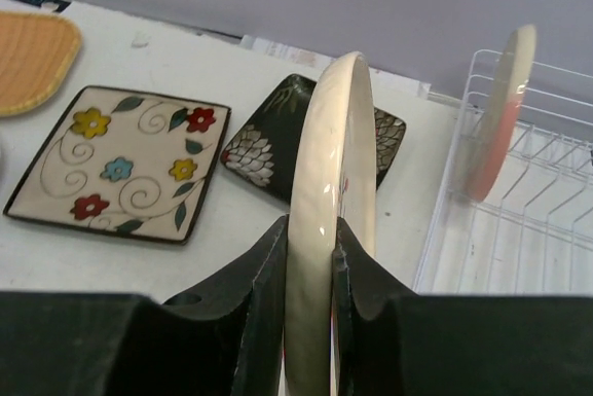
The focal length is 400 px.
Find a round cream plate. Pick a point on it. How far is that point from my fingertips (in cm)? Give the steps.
Where the fingertips would meet: pixel (312, 226), depth ~ 14.9 cm
Round cream plate: pixel (496, 124), depth ~ 40.0 cm
Forward = object depth - fingertip depth = 40.0 - 14.9 = 25.1 cm
Right of the fingertips ~ 17.3 cm
Down from the fingertips ~ -7.3 cm
Straight-line distance = sqrt(forward**2 + right**2 + down**2) = sqrt(25.1**2 + 17.3**2 + (-7.3)**2) = 31.3 cm
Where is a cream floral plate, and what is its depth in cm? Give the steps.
Pixel: (124, 166)
Edge pixels: (40, 148), (210, 177)
Span in pixels = sqrt((210 - 40)**2 + (177 - 148)**2) = 172 px
Actual span ~ 21.6 cm
Depth = focal length * actual span / span in pixels = 400 * 21.6 / 172 = 50.2 cm
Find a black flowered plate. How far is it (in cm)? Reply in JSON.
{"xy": [261, 152], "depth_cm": 53.0}
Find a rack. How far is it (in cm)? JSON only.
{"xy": [565, 224], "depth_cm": 52.7}
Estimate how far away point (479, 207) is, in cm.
52.8
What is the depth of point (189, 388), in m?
0.047
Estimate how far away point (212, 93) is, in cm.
59.2
